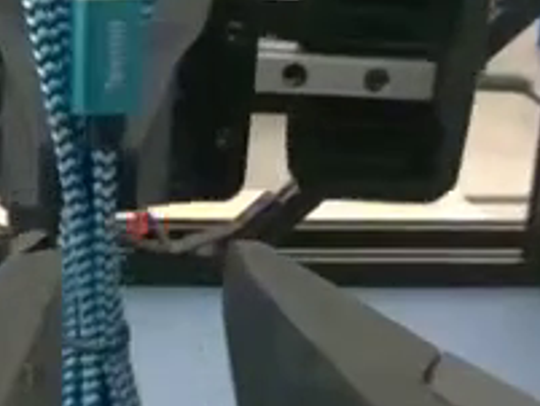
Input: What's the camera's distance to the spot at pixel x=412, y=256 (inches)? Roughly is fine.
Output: 26 inches
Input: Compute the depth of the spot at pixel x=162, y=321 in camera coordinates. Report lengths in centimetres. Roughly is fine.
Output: 60 centimetres
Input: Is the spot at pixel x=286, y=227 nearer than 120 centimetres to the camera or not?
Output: yes
